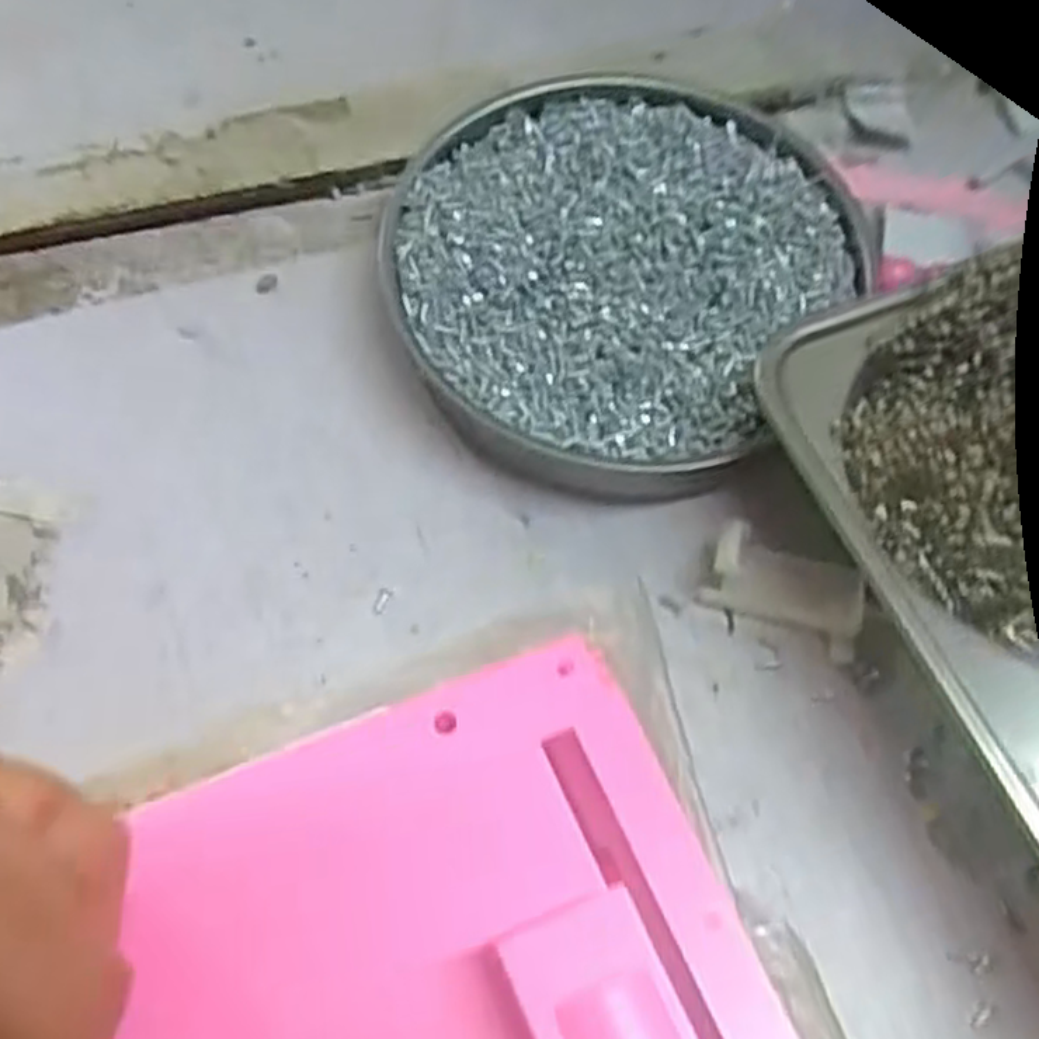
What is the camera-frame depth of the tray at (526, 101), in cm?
32.1
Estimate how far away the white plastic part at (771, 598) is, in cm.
28.5
